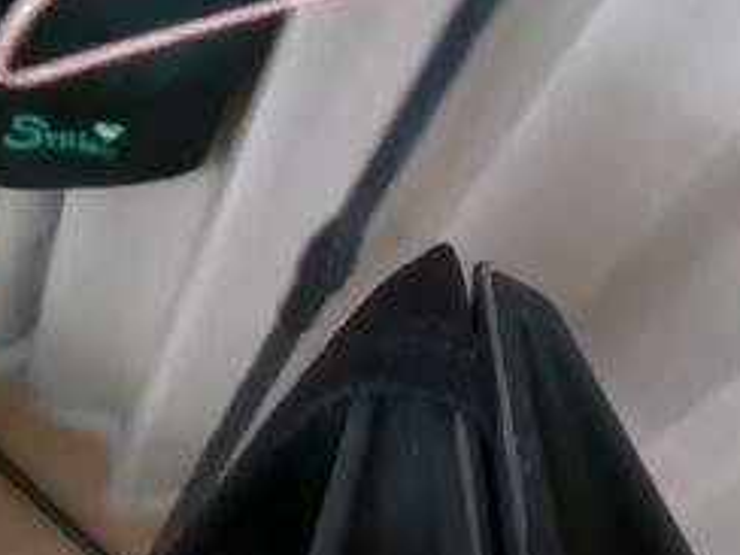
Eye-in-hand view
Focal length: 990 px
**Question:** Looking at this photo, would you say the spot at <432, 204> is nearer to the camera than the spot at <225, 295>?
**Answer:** yes

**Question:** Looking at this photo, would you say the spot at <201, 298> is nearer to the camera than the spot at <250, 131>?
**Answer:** no

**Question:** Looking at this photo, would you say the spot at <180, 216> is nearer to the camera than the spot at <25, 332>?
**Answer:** yes

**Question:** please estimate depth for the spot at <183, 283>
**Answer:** 1038 millimetres

